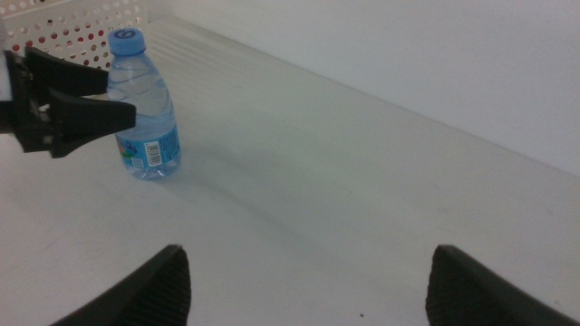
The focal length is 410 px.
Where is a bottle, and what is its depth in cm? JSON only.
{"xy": [148, 143], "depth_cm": 43.1}
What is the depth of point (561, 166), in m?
0.525
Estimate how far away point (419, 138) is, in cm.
56.0
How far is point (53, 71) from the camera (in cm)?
38.2
